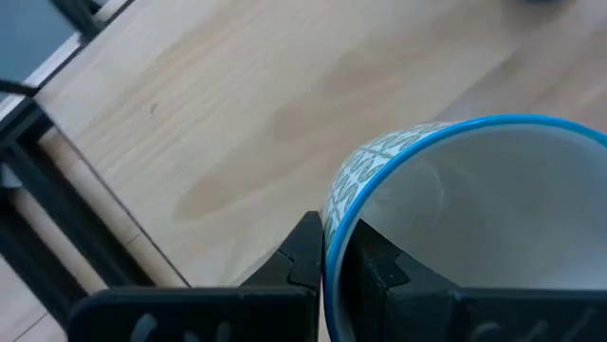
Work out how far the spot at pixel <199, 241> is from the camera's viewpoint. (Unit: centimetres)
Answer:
22
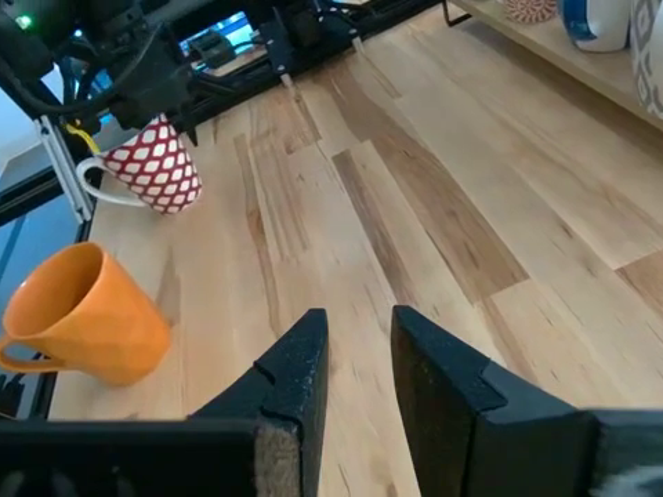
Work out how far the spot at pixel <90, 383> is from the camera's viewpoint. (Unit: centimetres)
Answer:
39
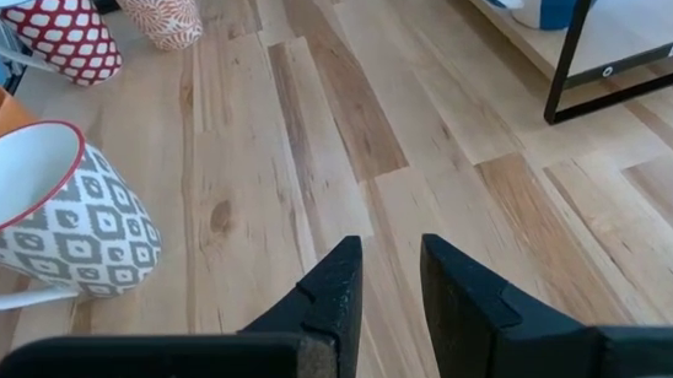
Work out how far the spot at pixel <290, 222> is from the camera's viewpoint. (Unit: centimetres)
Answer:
30
